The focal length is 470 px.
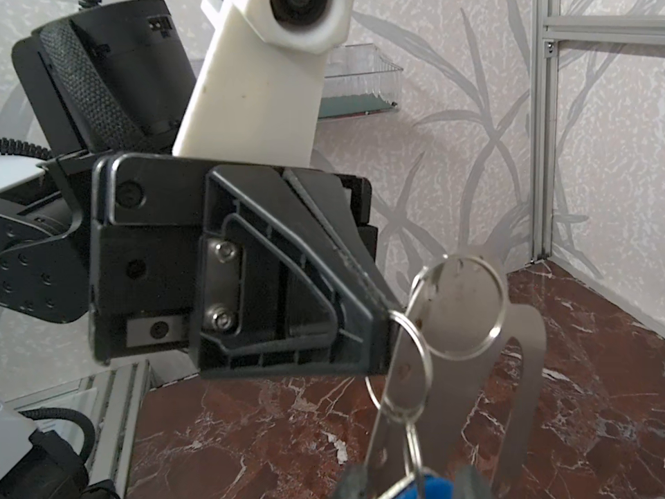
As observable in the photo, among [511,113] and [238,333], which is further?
[511,113]

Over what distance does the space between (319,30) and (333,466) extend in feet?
1.632

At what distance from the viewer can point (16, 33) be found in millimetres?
601

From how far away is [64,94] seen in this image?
21.5cm

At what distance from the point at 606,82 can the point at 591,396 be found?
1.420 feet

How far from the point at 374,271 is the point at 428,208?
717 mm

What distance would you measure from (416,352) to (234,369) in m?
0.068

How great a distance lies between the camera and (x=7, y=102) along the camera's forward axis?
62.6cm

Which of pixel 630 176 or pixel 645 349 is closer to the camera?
pixel 645 349

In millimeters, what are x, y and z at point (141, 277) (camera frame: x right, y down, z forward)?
(-60, 8, 164)

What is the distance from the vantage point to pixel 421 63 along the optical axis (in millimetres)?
719

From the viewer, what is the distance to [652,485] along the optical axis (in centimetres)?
44.3

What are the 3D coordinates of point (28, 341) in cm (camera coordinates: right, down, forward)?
(-42.1, 11.8, 75.1)

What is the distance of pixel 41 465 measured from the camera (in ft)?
1.467

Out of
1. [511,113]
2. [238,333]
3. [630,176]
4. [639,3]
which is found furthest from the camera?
[511,113]

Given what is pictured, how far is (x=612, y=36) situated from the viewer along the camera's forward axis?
58.7 cm

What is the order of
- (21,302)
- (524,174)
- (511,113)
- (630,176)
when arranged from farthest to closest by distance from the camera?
(524,174) → (511,113) → (630,176) → (21,302)

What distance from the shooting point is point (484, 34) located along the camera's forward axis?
723 millimetres

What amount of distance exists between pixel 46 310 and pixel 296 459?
1.263 feet

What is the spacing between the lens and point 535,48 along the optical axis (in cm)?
74.4

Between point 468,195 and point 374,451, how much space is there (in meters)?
0.763

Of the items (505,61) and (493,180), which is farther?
(493,180)

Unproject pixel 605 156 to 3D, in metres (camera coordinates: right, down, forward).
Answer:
(0.440, -0.139, 0.687)
